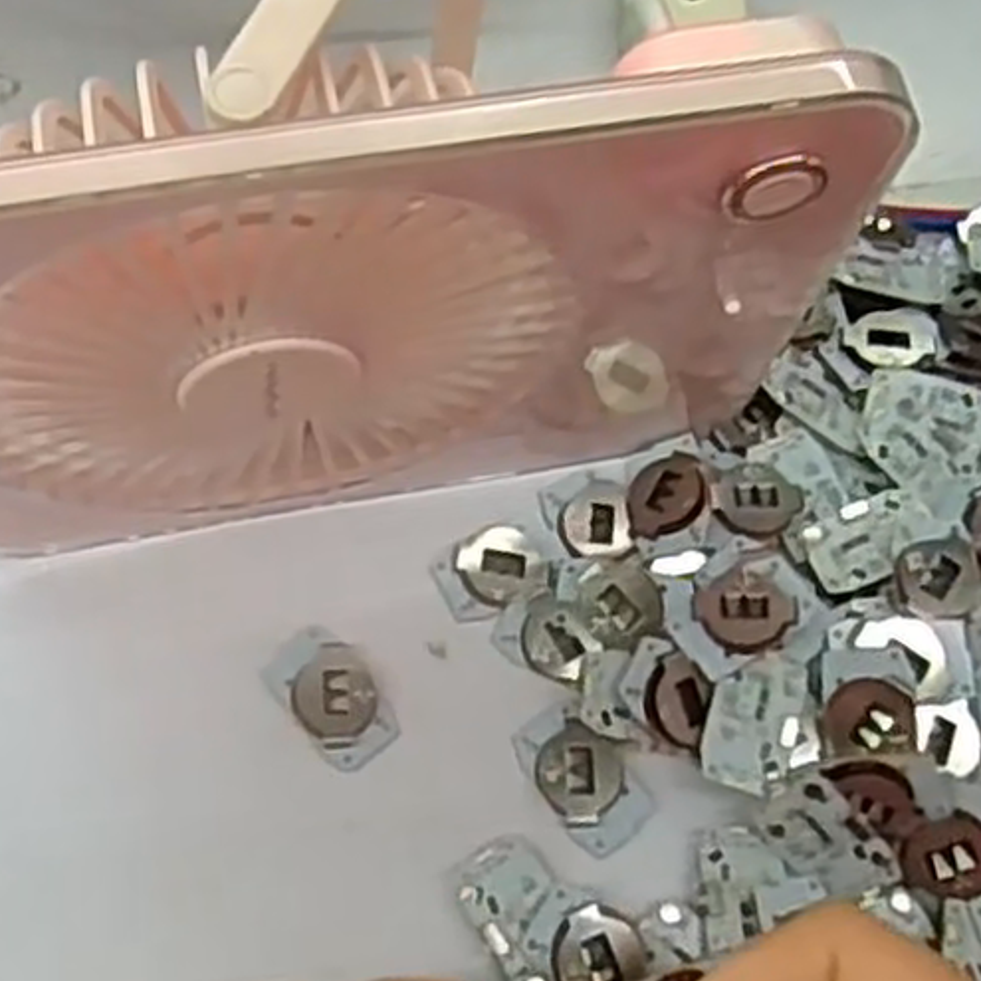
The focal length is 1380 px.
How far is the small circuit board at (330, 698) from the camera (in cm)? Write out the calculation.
Endpoints: (289, 637), (381, 752)
Actual span ~ 3.2 cm
Apparent span = sqrt((381 - 289)**2 + (752 - 637)**2) = 147 px
Distance = focal length * actual span / apparent span = 1380 * 3.2 / 147 = 30.0 cm
